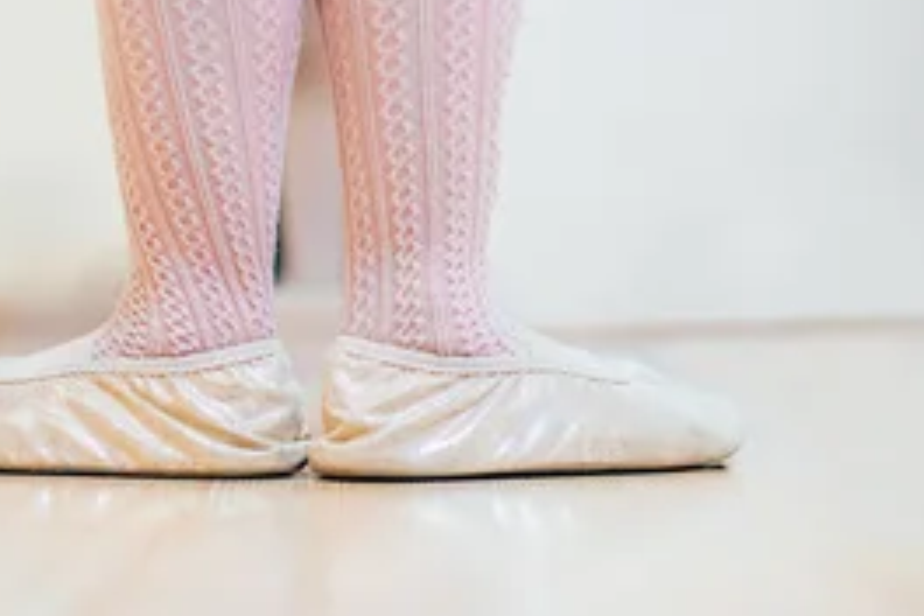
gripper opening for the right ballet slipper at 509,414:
0.2 ft
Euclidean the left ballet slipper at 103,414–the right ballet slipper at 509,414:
0.6 ft
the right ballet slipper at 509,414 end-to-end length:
0.6 ft
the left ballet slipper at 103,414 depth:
4.0 ft
